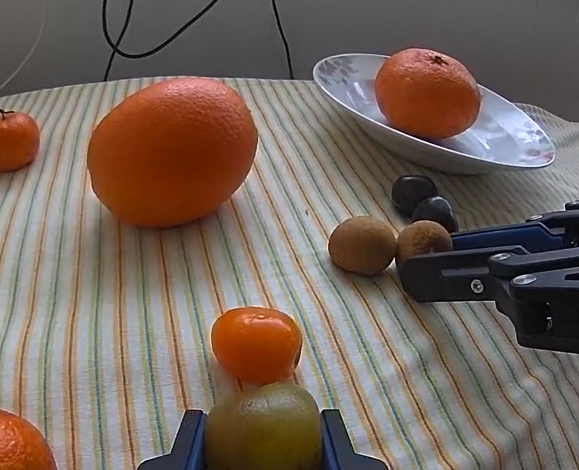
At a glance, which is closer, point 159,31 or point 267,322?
point 267,322

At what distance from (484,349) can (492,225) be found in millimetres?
102

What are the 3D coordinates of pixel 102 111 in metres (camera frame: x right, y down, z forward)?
(-0.128, -0.091, 0.281)

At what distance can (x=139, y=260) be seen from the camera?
6.99 inches

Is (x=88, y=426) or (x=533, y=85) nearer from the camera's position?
(x=88, y=426)

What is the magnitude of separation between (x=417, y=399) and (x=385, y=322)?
0.035 meters

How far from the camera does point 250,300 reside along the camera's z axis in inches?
6.44

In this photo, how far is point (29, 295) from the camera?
0.152 m

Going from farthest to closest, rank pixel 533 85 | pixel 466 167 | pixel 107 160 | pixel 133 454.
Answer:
1. pixel 533 85
2. pixel 466 167
3. pixel 107 160
4. pixel 133 454

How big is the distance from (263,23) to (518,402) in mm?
459

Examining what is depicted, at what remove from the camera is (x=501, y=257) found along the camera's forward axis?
5.19 inches

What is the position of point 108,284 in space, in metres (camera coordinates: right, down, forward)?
(-0.072, 0.018, 0.164)

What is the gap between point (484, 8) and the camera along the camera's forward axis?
0.501 meters

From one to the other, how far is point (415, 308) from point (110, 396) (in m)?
0.120

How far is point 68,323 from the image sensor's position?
14.3 centimetres

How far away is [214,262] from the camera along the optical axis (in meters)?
0.180

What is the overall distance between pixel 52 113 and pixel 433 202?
0.852ft

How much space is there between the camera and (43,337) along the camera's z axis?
5.34 inches

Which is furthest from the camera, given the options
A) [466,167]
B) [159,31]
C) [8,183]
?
[159,31]

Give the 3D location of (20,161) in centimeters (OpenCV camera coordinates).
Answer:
(-15.3, -4.9, 21.8)

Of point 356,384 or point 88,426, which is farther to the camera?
point 356,384

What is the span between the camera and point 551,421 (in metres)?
0.134

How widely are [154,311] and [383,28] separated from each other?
0.482m
